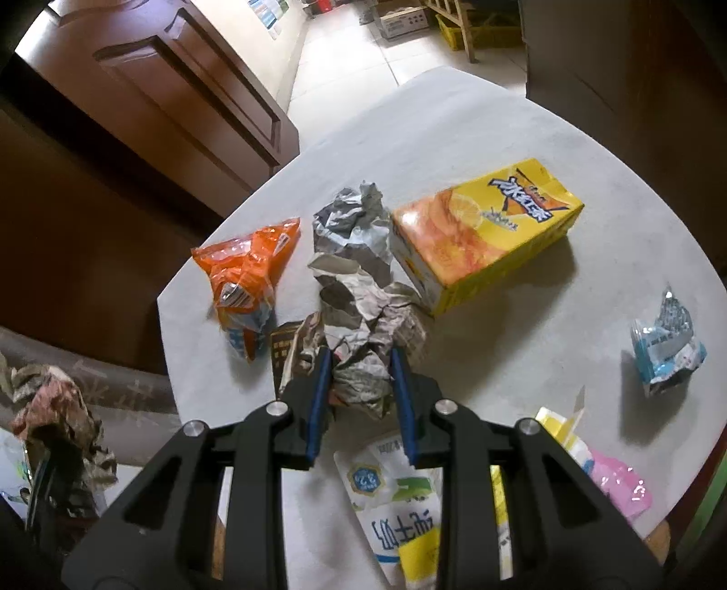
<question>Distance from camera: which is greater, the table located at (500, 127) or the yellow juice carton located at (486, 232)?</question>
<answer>table</answer>
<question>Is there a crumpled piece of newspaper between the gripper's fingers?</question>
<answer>Yes, there is crumpled newspaper between the gripper's fingers.</answer>
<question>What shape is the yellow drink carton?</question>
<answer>A rectangular box.</answer>
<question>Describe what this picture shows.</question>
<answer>A black gripper reaches over a pale table scattered with crumpled paper, crumpled wrappers, empty-looking packets and a yellow drink carton, with a brown wooden door behind it.</answer>
